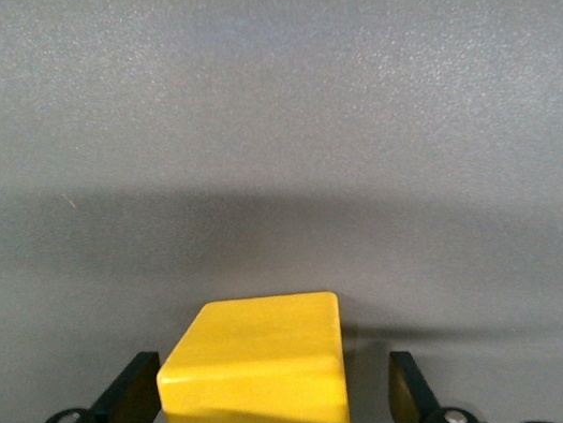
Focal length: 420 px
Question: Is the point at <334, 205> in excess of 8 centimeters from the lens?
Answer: yes

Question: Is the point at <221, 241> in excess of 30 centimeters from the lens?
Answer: no

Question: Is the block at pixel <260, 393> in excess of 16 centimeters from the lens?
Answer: no

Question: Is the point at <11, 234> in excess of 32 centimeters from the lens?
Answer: no

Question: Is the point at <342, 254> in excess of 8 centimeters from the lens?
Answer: yes

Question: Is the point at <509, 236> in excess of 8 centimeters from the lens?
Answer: yes

